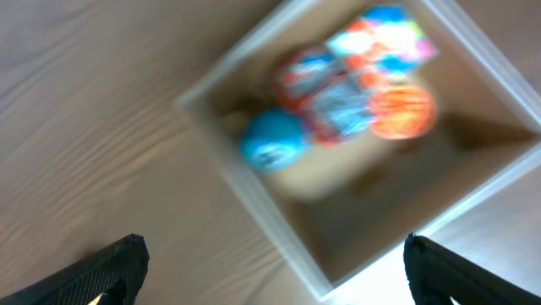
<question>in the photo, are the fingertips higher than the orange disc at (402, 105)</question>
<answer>No</answer>
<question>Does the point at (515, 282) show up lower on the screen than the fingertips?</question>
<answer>Yes</answer>
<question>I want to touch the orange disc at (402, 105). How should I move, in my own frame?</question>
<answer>Right by 11.3 centimetres, up by 0.4 centimetres, forward by 16.2 centimetres</answer>
